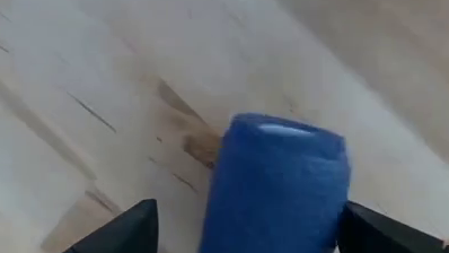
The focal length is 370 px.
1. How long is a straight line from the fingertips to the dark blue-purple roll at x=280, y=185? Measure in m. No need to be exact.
~0.02 m
